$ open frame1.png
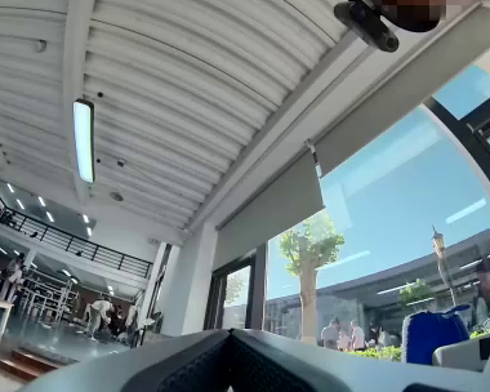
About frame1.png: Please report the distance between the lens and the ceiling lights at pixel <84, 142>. 1.79 m
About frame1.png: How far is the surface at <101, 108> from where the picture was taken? 1.90 m
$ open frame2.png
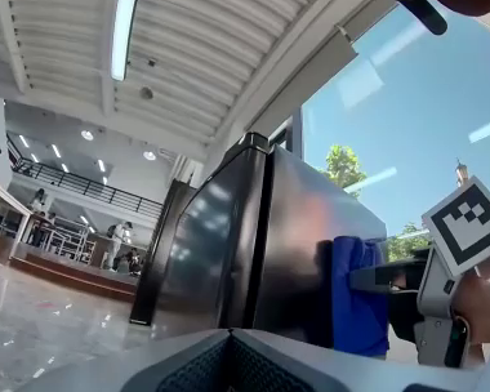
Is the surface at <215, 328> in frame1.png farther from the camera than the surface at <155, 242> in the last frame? Yes
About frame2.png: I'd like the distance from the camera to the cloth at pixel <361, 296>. 0.22 m
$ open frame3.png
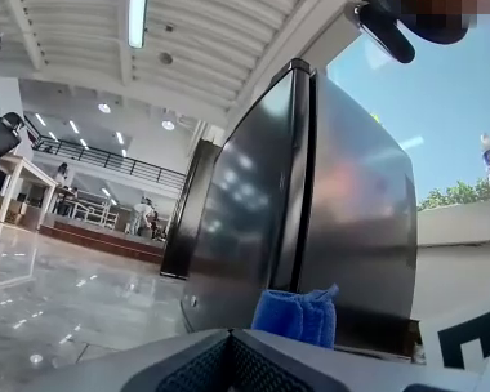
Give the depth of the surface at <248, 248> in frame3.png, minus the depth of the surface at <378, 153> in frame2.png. -0.93 m
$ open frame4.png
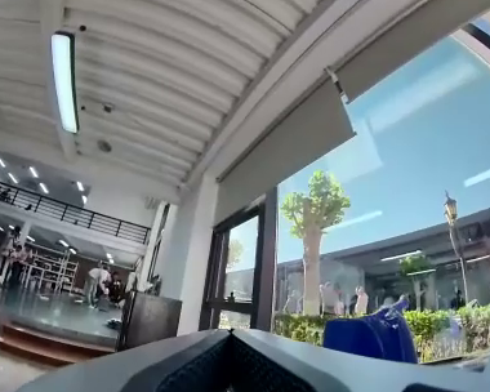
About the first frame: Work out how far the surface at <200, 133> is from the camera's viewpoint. 2.19 m
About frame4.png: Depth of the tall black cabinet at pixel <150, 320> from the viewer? 1.10 m
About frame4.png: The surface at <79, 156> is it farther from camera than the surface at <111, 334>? Yes
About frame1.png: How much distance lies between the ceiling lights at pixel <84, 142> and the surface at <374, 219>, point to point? 2.83 m
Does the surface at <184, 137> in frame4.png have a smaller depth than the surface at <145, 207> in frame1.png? Yes
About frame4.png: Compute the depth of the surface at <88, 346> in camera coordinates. 1.61 m
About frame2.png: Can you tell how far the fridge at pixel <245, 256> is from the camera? 0.19 m
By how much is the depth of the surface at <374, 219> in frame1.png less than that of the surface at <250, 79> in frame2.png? 1.42 m
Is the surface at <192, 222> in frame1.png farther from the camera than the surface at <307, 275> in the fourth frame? Yes
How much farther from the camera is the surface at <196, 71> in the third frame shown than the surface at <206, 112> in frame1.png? 1.14 m
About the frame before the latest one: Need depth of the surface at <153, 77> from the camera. 3.30 m
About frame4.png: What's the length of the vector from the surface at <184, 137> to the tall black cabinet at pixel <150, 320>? 2.26 m
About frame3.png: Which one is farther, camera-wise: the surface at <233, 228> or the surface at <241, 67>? The surface at <241, 67>
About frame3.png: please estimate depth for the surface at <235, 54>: 2.76 m
